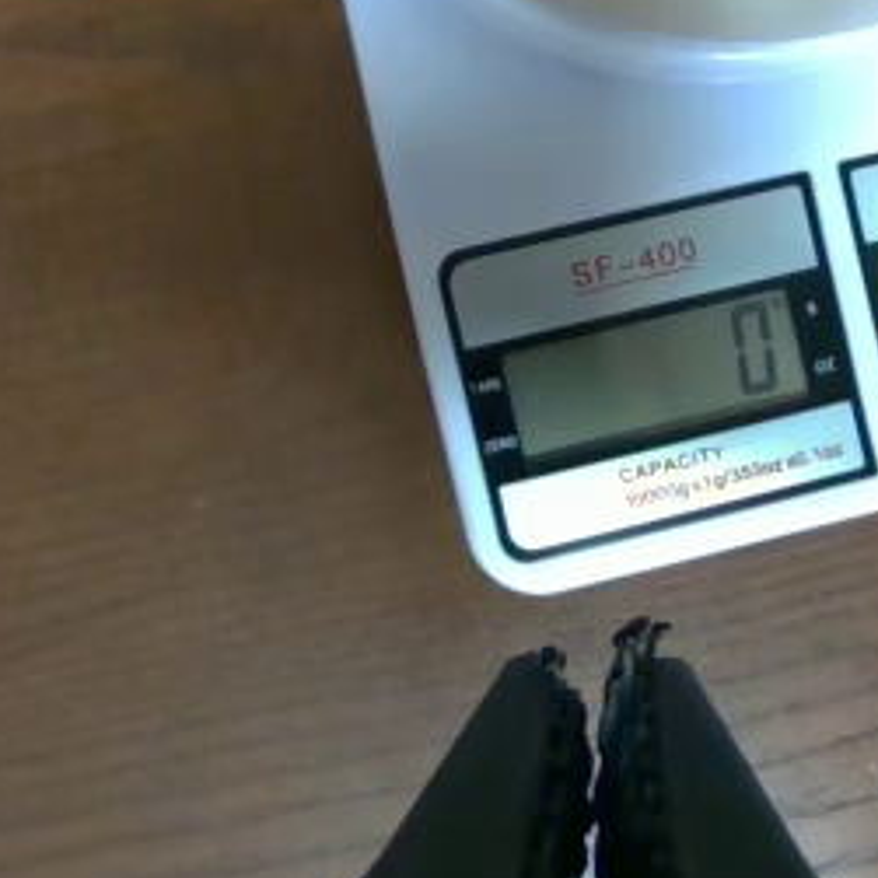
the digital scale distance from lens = 202 millimeters.
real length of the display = 50 millimeters.
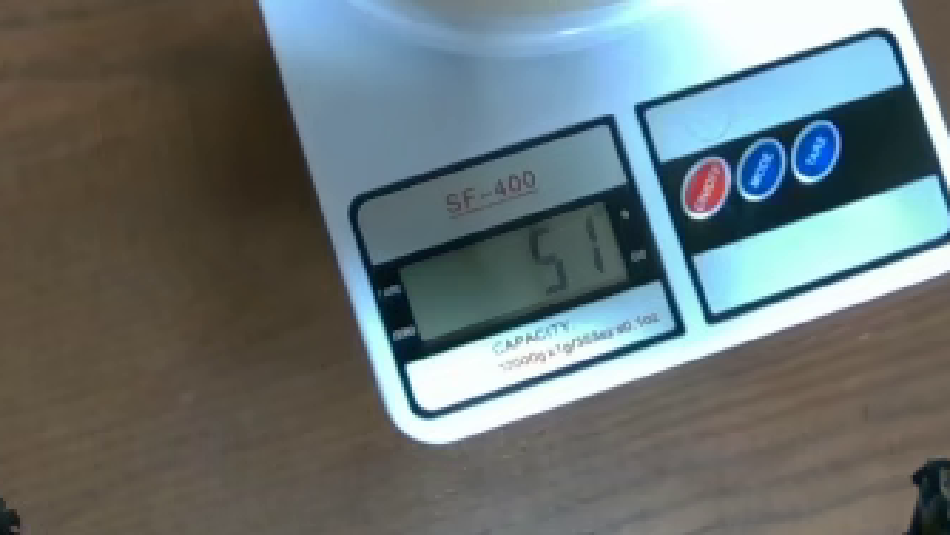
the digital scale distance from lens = 222 millimeters.
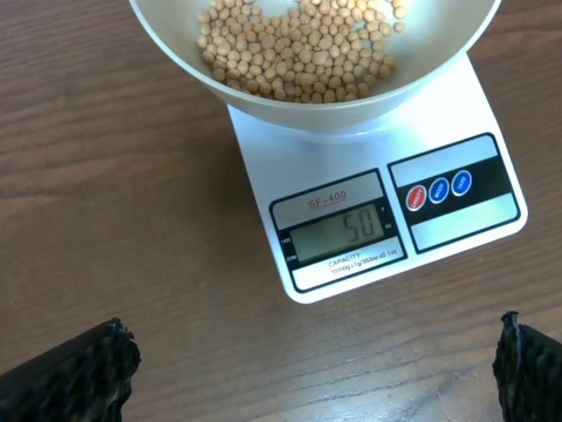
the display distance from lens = 220 millimeters.
